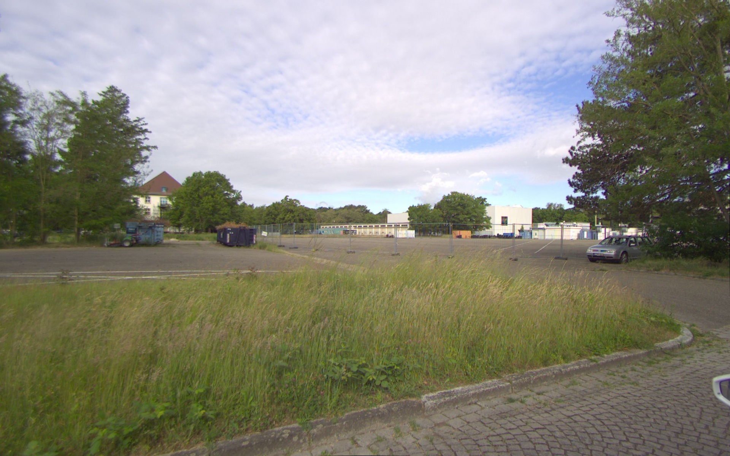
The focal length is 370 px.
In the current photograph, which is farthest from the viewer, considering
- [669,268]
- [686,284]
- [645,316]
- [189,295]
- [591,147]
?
[591,147]

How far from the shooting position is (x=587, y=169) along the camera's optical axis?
77.5 ft

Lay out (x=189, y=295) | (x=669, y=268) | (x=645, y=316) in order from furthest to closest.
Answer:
(x=669, y=268) > (x=645, y=316) > (x=189, y=295)

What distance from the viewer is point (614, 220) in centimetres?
2413

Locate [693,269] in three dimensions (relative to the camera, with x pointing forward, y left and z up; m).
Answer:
(14.42, -12.54, -1.46)

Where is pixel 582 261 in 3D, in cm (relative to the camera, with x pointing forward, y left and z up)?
(1928, -1106, -154)

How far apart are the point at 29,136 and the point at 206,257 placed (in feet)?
51.1

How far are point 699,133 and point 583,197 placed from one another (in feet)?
26.3

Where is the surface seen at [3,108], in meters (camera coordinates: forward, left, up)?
(22.50, 21.93, 7.09)

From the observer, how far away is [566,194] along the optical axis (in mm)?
25057

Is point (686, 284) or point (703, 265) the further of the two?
point (703, 265)

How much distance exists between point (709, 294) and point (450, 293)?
27.9ft

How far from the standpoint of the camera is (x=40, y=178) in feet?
78.2

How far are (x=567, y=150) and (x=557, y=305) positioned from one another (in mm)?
23218

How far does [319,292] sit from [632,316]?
207 inches

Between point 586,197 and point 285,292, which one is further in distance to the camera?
point 586,197

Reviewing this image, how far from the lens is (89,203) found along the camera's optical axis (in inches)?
979

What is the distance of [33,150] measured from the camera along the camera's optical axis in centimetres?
2381

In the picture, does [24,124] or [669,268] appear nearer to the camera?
[669,268]

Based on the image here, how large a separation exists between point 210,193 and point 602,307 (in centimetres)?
7858

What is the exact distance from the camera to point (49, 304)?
5.53 m

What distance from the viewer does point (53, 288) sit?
6258 mm

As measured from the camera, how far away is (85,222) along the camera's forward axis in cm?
2464
